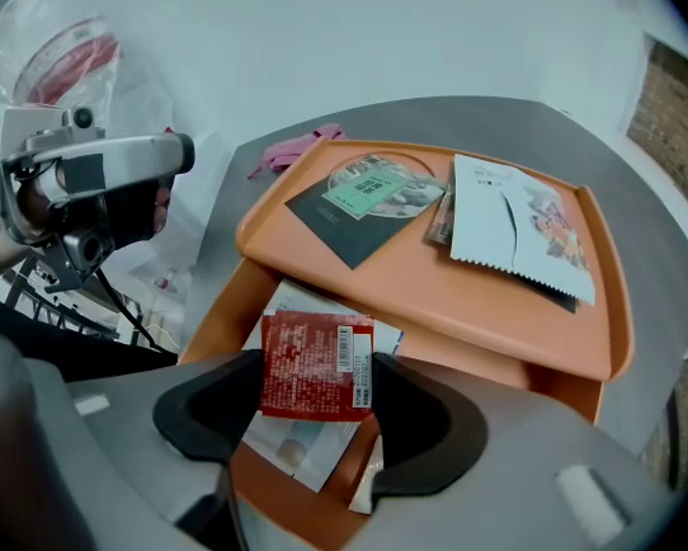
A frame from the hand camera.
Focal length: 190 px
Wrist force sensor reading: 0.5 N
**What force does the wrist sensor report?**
The wrist sensor reports 0.5 N.

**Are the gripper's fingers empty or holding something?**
They are holding something.

**Range to the green label @ (364, 207)? Answer in a sentence.**
By my estimate, the green label @ (364, 207) is 11.0 cm from the camera.

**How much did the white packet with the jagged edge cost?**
I can't tell its price from the photo.

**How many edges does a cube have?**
Twelve edges

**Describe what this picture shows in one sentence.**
A gripper with black fingers holds a small red packet over an orange tray and bin with several other packets, on a grey table.

